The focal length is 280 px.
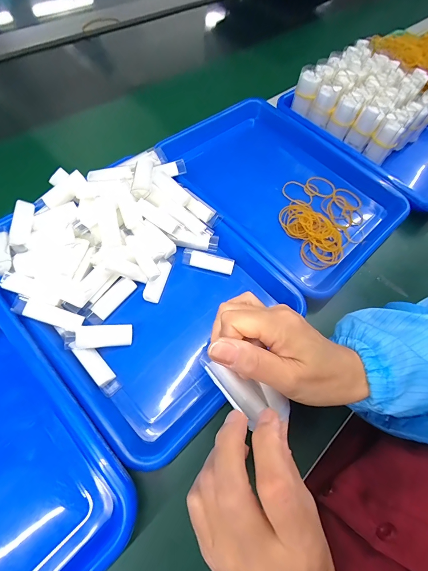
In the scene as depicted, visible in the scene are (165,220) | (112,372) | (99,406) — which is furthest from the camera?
(165,220)

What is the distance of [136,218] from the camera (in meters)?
0.340

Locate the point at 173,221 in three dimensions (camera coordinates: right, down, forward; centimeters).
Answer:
(-5.1, -8.0, 35.2)

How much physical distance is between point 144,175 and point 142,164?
0.019 metres

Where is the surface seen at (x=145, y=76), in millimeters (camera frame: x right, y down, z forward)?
(-390, -1182, 1598)

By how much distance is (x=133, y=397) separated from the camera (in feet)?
0.936

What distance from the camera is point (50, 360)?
27.3 cm

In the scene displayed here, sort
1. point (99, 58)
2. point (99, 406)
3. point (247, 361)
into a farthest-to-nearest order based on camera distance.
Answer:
point (99, 58), point (99, 406), point (247, 361)

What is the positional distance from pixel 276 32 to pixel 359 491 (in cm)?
119.8

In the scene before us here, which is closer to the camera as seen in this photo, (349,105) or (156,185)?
(156,185)

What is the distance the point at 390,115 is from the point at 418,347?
37.1cm

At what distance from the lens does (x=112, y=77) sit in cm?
167.2

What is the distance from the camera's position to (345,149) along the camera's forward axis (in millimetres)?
448

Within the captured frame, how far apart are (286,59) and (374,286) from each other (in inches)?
36.52

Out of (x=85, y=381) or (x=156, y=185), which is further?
(x=156, y=185)

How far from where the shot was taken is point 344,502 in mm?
242

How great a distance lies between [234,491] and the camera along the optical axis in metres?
0.144

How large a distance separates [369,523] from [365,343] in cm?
13.1

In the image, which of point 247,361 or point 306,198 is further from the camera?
point 306,198

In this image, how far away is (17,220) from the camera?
0.319m

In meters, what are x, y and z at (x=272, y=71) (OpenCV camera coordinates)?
(0.204, -0.745, 0.983)

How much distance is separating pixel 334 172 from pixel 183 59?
1.343 m

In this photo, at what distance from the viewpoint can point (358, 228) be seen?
1.366ft
